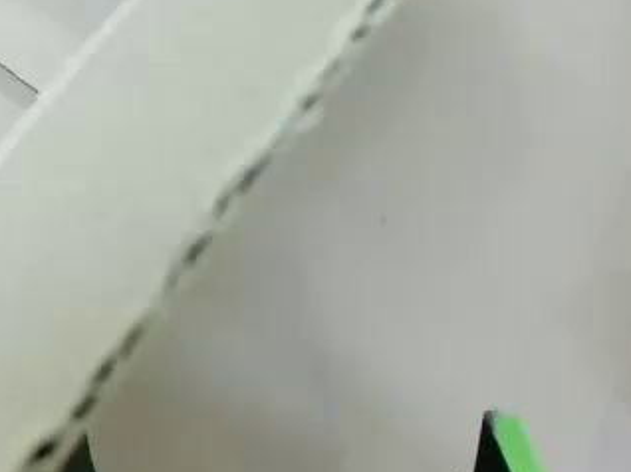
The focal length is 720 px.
In this picture, how far from the camera is the point at (600, 355)?
About 0.282 m.
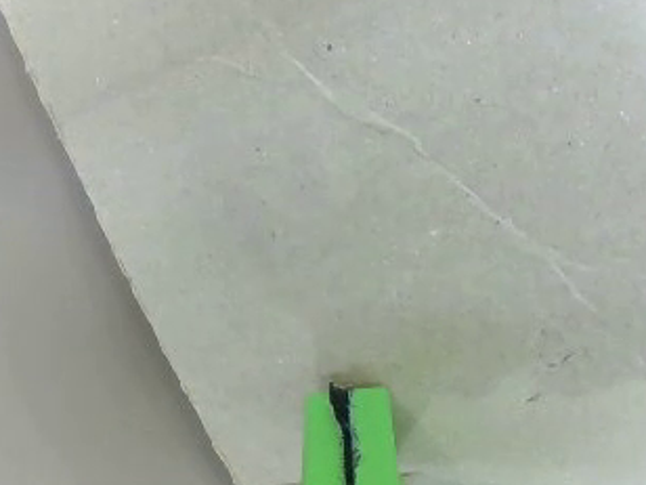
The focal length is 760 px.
In this picture, how far from the camera is the point at (342, 194)?
About 0.139 m.
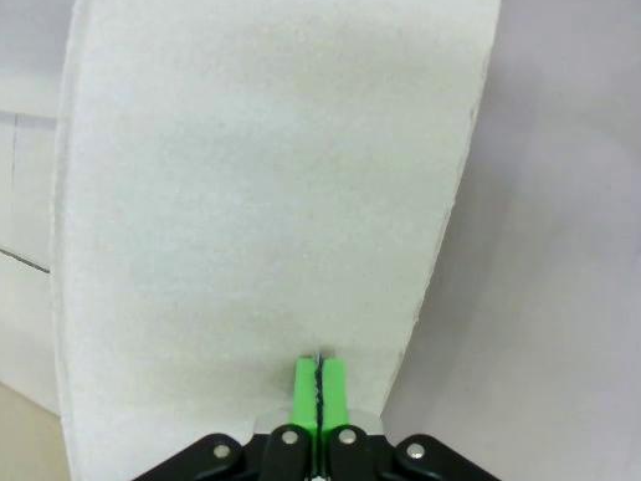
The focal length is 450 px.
In this picture, how far from the camera is the point at (636, 80)?
About 0.164 m.
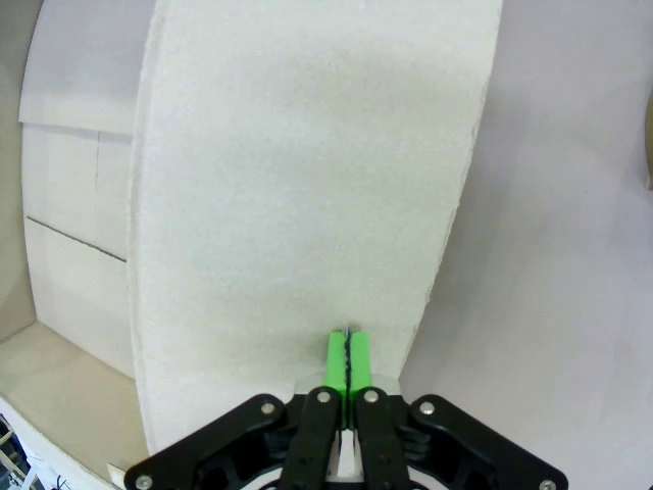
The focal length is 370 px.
In this picture, how far from the camera is the point at (555, 145)?
About 0.167 m.
